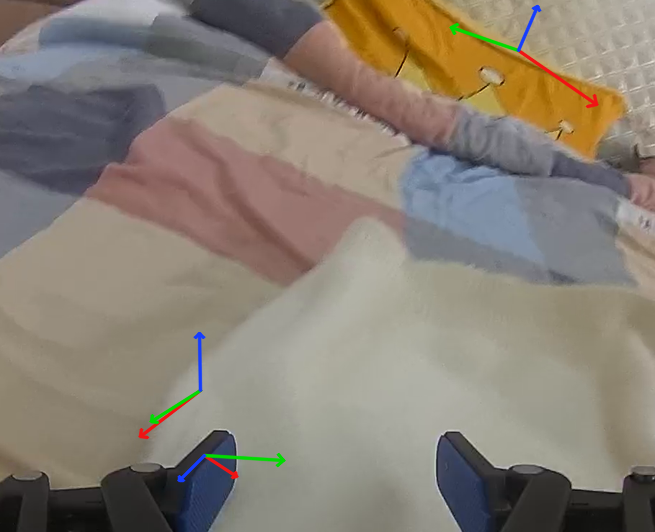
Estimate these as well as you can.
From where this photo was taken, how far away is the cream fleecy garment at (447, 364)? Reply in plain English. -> The cream fleecy garment at (447, 364) sits about 27.1 cm away.
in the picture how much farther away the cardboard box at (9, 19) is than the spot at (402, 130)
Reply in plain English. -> by 14.1 cm
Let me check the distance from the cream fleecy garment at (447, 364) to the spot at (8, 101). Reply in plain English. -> Roughly 43.2 cm.
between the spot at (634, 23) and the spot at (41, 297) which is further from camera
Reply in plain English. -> The spot at (634, 23) sits farther back.
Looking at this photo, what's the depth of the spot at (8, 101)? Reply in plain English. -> Depth: 41.5 cm.
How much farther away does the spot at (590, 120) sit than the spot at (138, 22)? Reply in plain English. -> Around 30.1 cm deeper.
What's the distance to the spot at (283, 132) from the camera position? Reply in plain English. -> Close to 57.1 cm.
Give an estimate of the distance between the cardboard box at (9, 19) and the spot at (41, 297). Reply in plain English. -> Close to 90.6 cm.
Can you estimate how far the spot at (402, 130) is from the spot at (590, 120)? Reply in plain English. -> They're about 48.6 cm apart.
